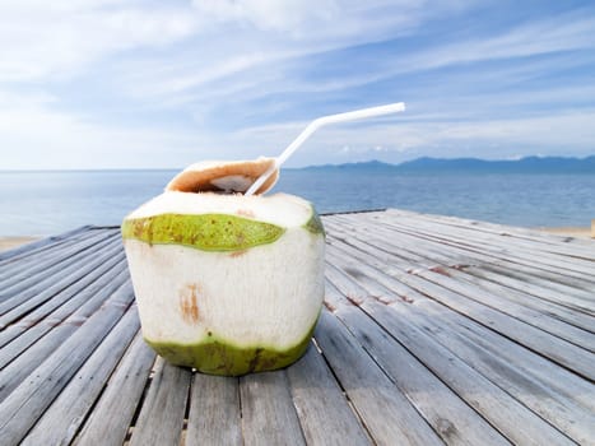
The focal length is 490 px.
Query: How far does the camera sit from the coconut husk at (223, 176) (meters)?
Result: 0.361 m.
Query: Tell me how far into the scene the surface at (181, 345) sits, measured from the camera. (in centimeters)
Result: About 34.4 cm from the camera.
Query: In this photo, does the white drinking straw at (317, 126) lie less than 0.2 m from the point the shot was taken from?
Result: No.
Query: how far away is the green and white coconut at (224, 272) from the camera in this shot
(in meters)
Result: Estimated at 0.324 m.
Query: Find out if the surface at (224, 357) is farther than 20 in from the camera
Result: No.
